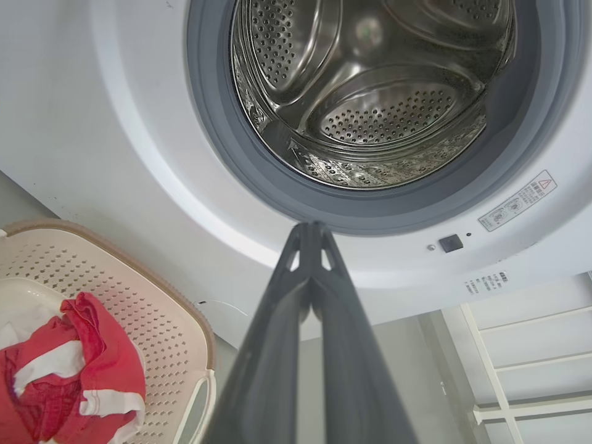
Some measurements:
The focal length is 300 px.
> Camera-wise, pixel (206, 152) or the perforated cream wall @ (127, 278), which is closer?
Pixel (206, 152).
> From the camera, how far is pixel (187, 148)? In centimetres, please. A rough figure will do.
About 36 centimetres.
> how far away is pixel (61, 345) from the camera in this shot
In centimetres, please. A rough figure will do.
About 35 centimetres.
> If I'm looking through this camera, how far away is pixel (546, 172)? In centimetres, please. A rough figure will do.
About 28 centimetres.
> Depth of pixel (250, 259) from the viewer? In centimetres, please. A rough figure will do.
About 42 centimetres.
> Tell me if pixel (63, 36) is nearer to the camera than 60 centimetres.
Yes.
